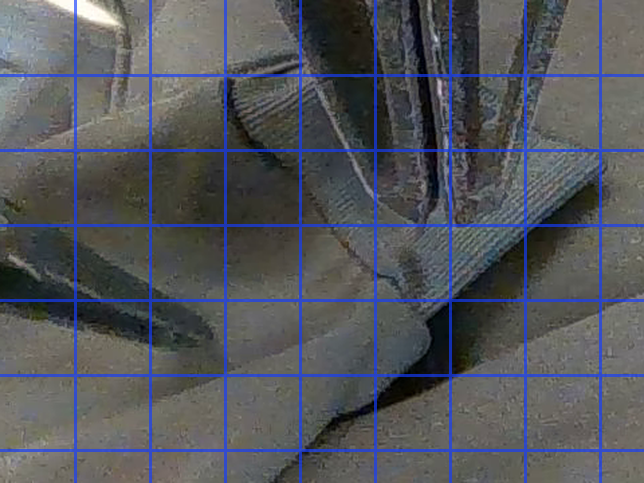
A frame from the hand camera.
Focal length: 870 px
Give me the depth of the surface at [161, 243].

24.7 cm.

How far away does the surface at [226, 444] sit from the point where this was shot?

20.1 cm.

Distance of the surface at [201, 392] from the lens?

21.4 cm.

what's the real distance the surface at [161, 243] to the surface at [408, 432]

9.2 cm.

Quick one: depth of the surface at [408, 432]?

18.9 cm.

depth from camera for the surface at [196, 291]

24.1 cm.

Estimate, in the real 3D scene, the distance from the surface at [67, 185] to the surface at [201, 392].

7.4 cm.

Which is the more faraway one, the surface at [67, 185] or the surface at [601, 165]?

The surface at [67, 185].

